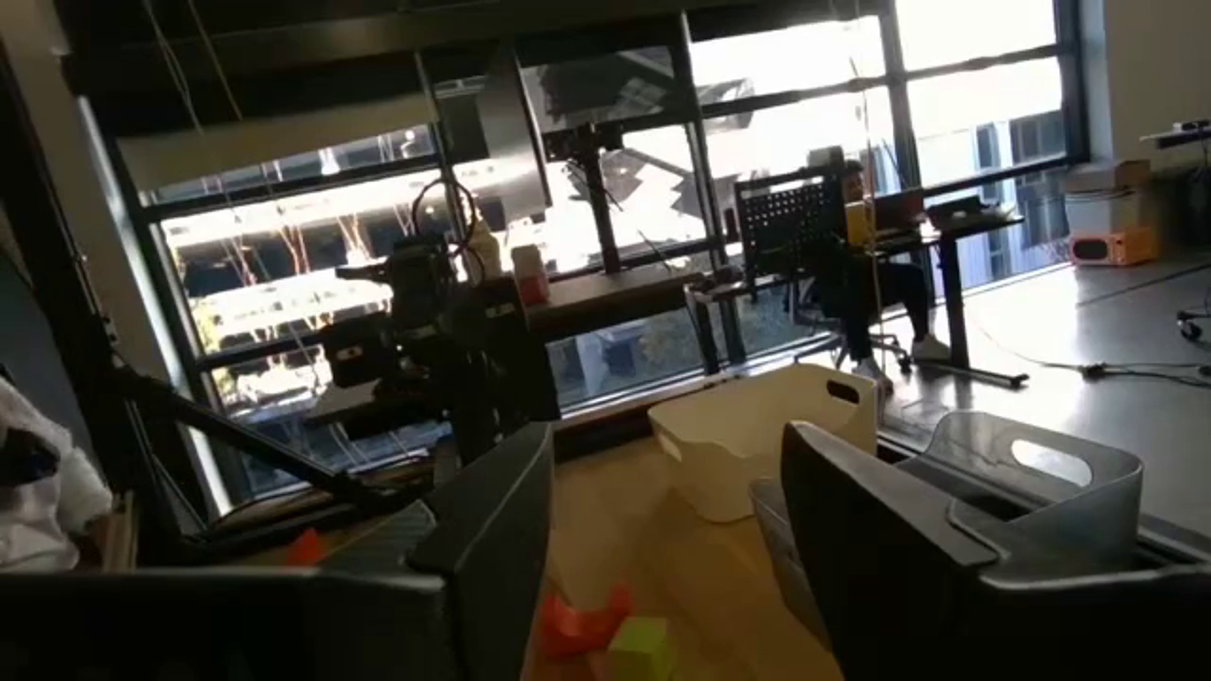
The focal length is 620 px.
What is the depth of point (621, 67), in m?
3.451
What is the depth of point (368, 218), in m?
3.261
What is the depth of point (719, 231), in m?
3.707
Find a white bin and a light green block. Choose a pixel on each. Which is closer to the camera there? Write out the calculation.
White bin: at (716, 426), depth ≈ 66.5 cm
Light green block: at (640, 646), depth ≈ 36.3 cm
Comparison: 36.3 < 66.5
Closer: light green block
